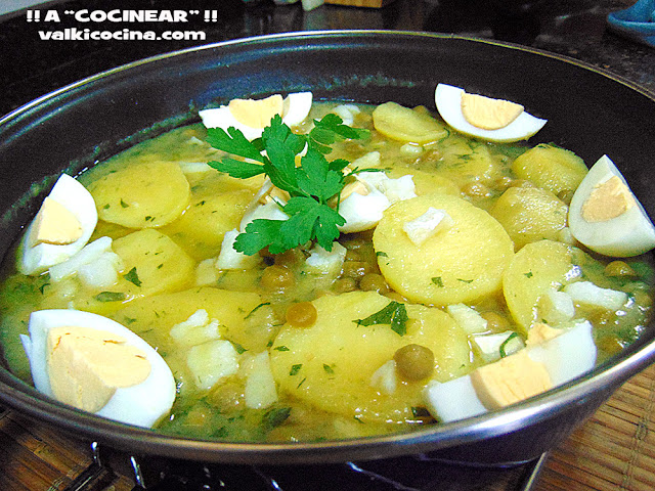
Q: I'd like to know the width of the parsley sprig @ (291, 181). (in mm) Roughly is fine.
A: Approx. 60 millimetres.
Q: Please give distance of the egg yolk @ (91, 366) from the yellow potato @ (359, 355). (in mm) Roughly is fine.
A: Approx. 85 millimetres.
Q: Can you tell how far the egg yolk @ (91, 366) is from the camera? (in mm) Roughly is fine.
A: Approx. 231 millimetres.
